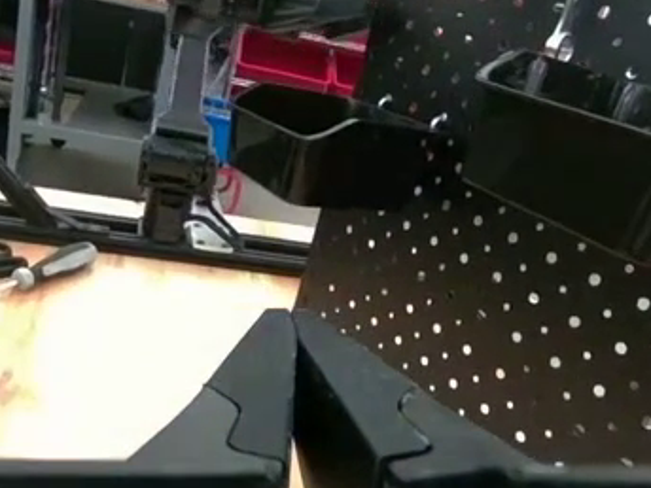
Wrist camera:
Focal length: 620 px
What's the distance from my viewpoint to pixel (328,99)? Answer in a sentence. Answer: The range from the camera to pixel (328,99) is 418 mm.
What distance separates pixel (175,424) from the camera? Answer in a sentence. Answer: The depth of pixel (175,424) is 63 mm.
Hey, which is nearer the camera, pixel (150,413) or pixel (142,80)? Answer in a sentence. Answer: Comparing pixel (150,413) with pixel (142,80), the nearer to the camera is pixel (150,413).
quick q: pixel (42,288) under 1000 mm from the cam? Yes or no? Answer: yes
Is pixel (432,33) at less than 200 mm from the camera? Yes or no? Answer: no
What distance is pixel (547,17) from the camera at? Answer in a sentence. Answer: Pixel (547,17) has a depth from the camera of 339 mm.
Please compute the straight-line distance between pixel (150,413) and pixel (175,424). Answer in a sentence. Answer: Pixel (150,413) and pixel (175,424) are 429 mm apart.
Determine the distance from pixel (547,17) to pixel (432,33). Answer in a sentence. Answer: The distance separating pixel (547,17) and pixel (432,33) is roughly 83 mm.
